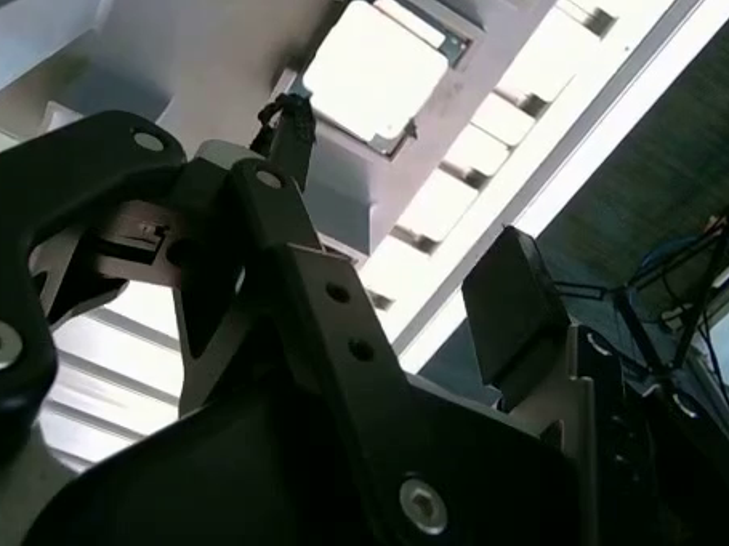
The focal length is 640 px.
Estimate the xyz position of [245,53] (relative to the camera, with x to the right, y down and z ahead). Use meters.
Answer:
(-0.045, -0.084, 0.239)

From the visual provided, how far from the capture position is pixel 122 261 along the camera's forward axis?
0.10 meters

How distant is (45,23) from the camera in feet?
0.59

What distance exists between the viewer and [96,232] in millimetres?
100

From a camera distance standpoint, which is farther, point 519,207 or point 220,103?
point 519,207

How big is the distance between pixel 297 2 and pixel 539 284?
0.493 feet

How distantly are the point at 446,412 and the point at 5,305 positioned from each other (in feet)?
0.19

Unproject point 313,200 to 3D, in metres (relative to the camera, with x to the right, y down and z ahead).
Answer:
(-0.021, -0.029, 0.256)

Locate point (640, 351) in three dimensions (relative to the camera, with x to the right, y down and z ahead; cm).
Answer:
(47.4, 13.4, 110.1)

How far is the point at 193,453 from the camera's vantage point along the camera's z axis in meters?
0.07

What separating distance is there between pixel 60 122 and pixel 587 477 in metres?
0.20

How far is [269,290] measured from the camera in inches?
3.70

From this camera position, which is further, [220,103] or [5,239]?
[220,103]

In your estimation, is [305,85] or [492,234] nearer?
[305,85]

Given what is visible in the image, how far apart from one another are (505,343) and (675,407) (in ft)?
0.11

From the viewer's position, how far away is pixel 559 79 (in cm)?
25.1

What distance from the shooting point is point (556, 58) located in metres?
0.25

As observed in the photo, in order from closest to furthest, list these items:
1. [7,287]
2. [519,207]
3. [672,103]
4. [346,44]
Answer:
[7,287] → [346,44] → [519,207] → [672,103]

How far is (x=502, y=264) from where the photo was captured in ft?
0.49

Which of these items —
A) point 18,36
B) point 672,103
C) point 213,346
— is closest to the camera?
point 213,346

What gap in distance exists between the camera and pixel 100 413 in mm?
367

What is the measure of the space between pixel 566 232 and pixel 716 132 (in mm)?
327

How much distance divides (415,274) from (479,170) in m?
0.06
